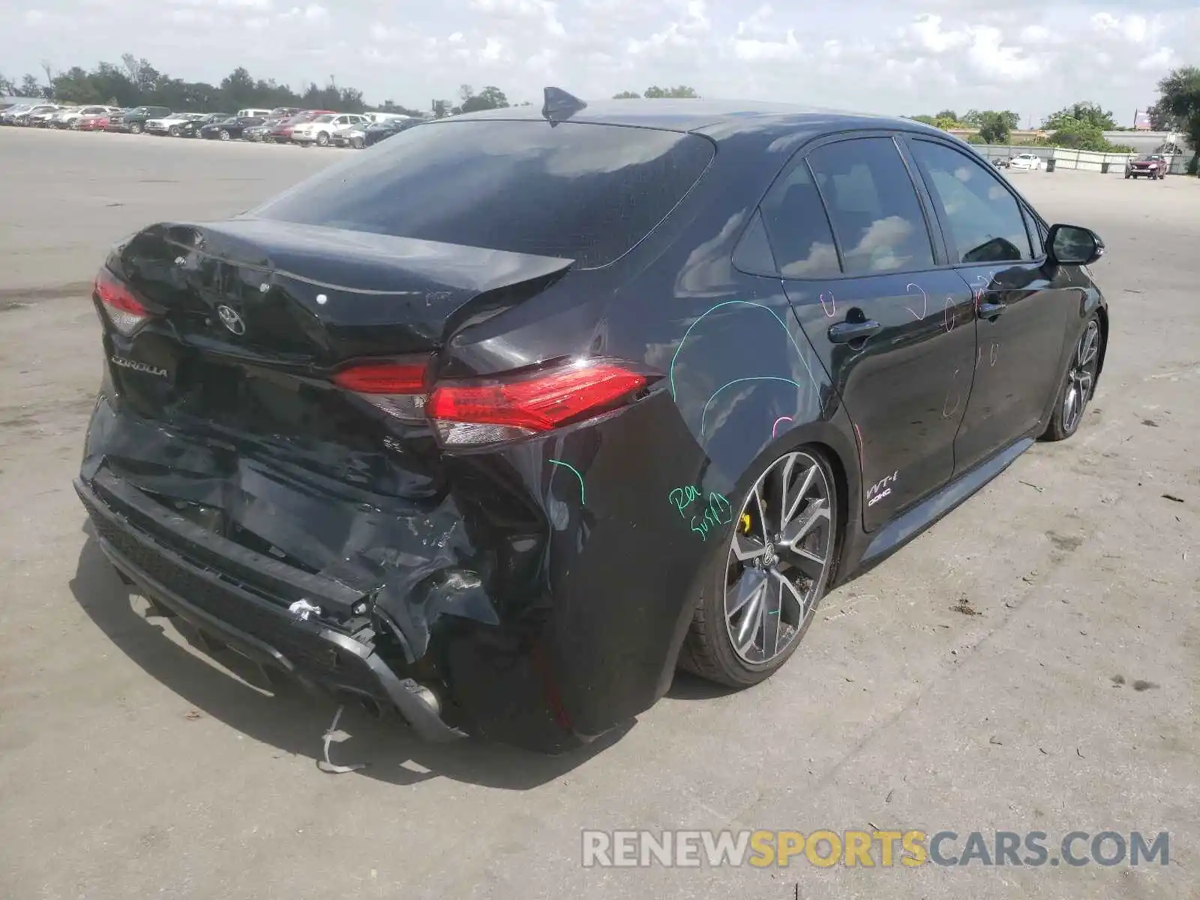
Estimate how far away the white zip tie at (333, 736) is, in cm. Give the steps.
Endpoints: (340, 704), (340, 775)
True span ~ 18.5 cm
Span in pixels = 775 - 704 = 71 px
Focal length ~ 970 px
Depth = focal length * true span / span in pixels = 970 * 18.5 / 71 = 252.7 cm
